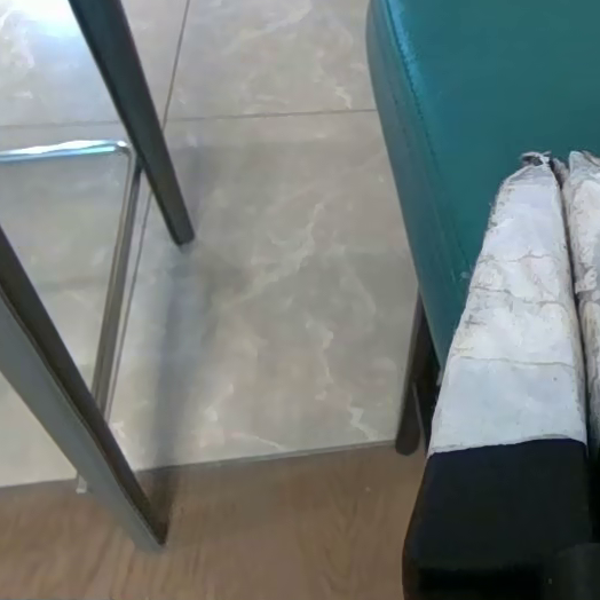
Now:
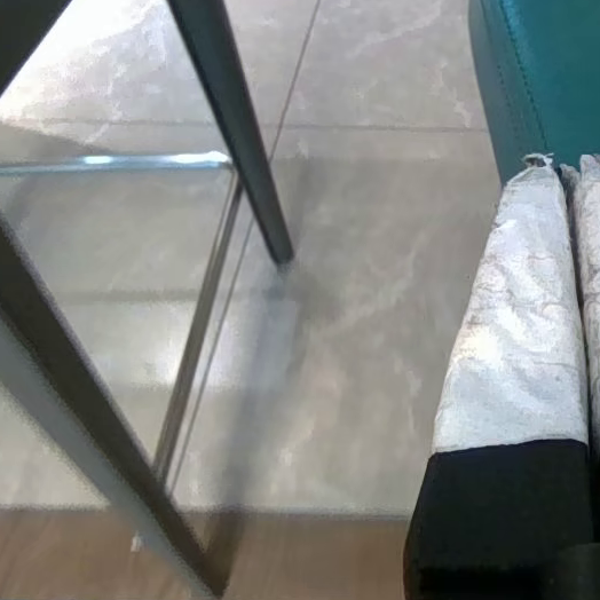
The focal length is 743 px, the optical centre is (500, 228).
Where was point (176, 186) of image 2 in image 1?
[63, 184]
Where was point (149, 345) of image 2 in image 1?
hidden
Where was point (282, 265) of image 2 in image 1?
[183, 245]
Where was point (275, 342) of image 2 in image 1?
[186, 315]
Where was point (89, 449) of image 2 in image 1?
[40, 374]
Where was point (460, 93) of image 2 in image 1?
[339, 78]
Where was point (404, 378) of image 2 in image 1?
[316, 332]
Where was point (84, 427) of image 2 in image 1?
[35, 351]
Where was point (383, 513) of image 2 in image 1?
[310, 449]
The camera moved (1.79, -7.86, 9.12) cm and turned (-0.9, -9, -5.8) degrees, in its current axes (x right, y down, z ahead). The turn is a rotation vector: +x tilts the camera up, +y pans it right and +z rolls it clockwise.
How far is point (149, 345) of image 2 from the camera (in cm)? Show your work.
In image 1: hidden, so can't triangulate
Estimated depth: about 90.5 cm
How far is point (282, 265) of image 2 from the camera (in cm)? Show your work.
In image 1: (183, 245)
Lens distortion: small
Without the rotation = (183, 245) rotated by (0.9, 9, 5.8) degrees = (314, 208)
Parallax in y = 208 - 265 = -57 px
Pixels from centre = 208 - 228 = -20 px
Depth = (focal length * move down - pixels from centre * move ahead) / parallax = (743 * (-7.86) - (-20) * 9.12) / (-57) = (-5839.98 - (-182.4)) / (-57) = -5657.58 / (-57) = 99.3 cm
